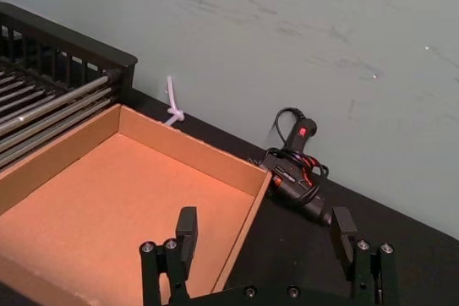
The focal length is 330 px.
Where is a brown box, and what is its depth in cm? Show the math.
Location: (68, 215)
Endpoints: (5, 170), (229, 272)
Span in the image = √((229 - 5)² + (272 - 170)²) = 246 px
Physical span ≈ 20.0 cm
Distance from the camera = focal length × physical span / span in the image = 330 × 20.0 / 246 = 26.8 cm
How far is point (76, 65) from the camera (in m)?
0.423
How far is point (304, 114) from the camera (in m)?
0.442
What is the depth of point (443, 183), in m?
0.419
